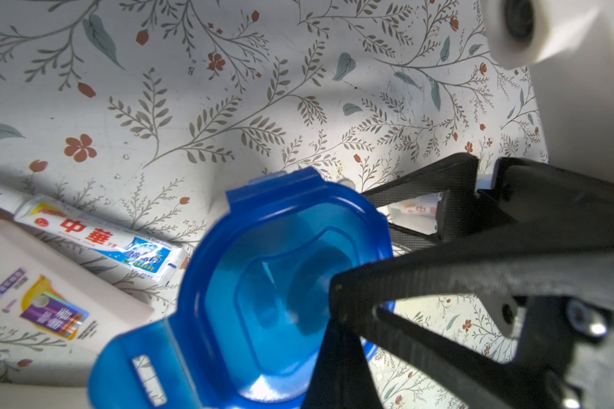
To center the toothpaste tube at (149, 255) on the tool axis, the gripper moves 0.138 m to the left and 0.034 m down.
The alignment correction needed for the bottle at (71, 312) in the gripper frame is 0.163 m to the left and 0.043 m down.
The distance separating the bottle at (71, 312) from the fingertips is 0.174 m.
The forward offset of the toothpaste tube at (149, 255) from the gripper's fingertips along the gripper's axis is 0.079 m.
